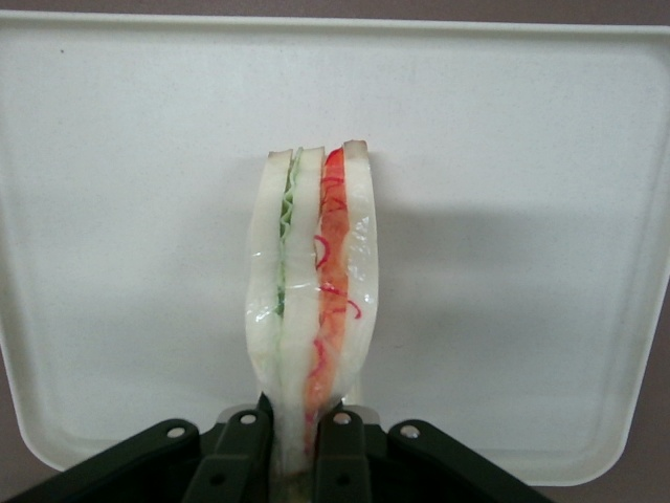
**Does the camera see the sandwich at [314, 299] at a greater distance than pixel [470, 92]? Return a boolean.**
False

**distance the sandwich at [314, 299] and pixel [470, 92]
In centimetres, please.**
About 14.5 centimetres

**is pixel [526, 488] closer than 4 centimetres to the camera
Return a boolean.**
False

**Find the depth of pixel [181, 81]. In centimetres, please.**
About 20.6 centimetres

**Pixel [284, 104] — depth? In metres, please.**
About 0.209 metres

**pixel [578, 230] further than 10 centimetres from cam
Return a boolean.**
True

